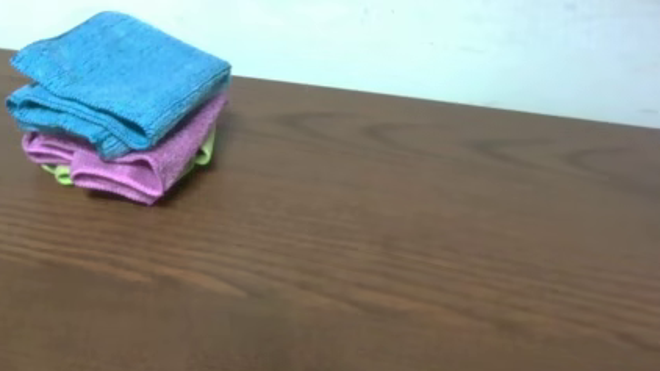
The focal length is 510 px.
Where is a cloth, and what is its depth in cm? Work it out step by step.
Location: (121, 77)
Edge pixels: (20, 51), (187, 114)
Apparent size = sqrt((187 - 20)^2 + (114 - 51)^2) = 178 px
Actual size ≈ 13.0 cm
Distance from the camera = focal length * actual size / apparent size = 510 * 13.0 / 178 = 37.2 cm
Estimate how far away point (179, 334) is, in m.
0.300
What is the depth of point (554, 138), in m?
0.541
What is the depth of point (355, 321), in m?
0.318
